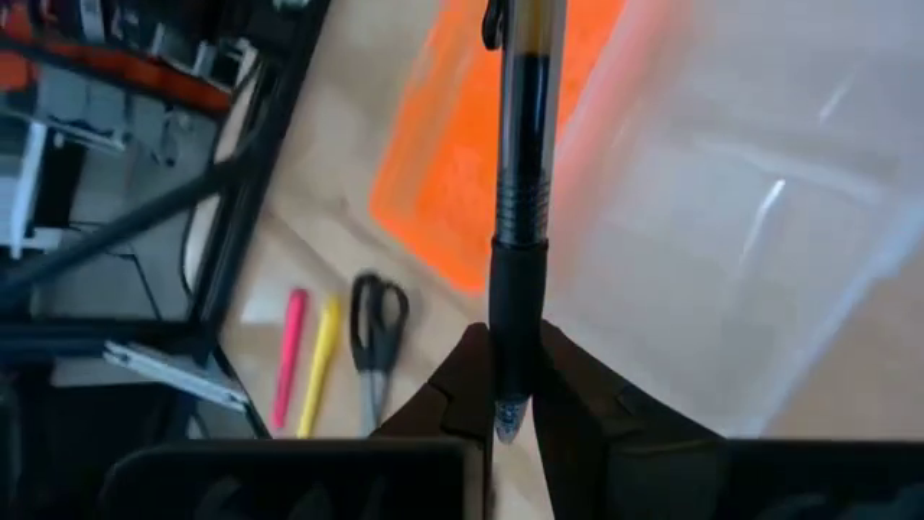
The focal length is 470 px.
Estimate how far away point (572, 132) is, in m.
0.263
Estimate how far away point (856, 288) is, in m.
0.173
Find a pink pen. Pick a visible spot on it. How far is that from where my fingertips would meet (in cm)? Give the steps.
Where the fingertips would meet: at (509, 342), depth ≈ 10.9 cm
Pink pen: at (296, 309), depth ≈ 43.1 cm
Ahead = object depth - fingertip depth = 43.1 - 10.9 = 32.2 cm
Right of the fingertips ≈ -16.5 cm
Down from the fingertips ≈ 2.5 cm
Distance = sqrt(ahead^2 + right^2 + down^2) = sqrt(32.2^2 + (-16.5)^2 + 2.5^2) = 36.3 cm
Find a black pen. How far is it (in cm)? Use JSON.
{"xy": [524, 22], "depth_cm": 7.2}
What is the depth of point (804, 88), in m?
0.192
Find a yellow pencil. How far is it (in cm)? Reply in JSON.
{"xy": [328, 331], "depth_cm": 39.5}
